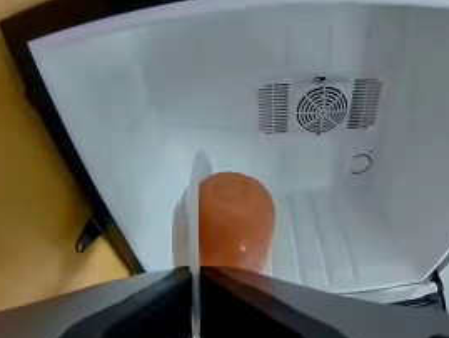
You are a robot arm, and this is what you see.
Operator: Does the width of the round fan grille exceed 13 centimeters?
Robot: No.
Operator: What distance is the round fan grille from the camera at? Give it in cm. Number only.
Robot: 36.5
